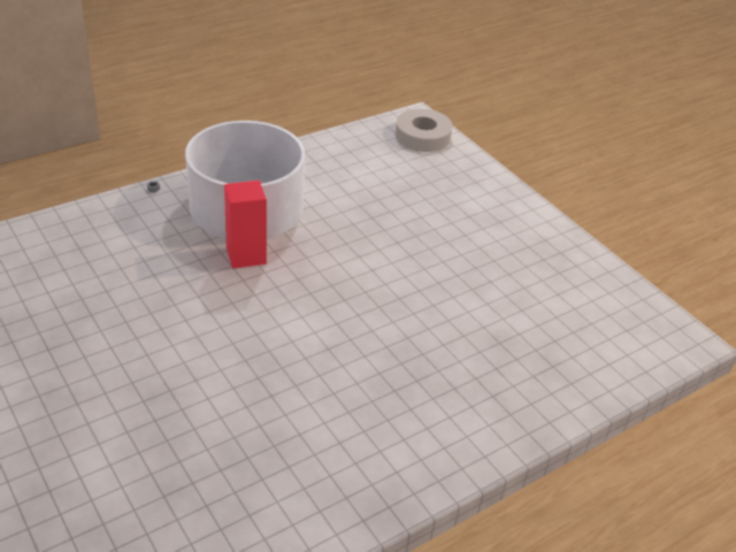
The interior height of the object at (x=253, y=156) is 66mm.
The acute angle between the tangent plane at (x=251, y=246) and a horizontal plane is 90 deg.
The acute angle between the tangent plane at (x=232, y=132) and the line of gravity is 0 deg.
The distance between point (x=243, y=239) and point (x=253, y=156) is 166mm.
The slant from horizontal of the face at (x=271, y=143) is 90 deg.
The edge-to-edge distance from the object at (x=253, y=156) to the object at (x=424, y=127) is 167mm.
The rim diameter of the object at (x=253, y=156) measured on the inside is 119mm.
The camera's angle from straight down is 49 deg.
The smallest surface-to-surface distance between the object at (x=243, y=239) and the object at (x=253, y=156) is 7mm.
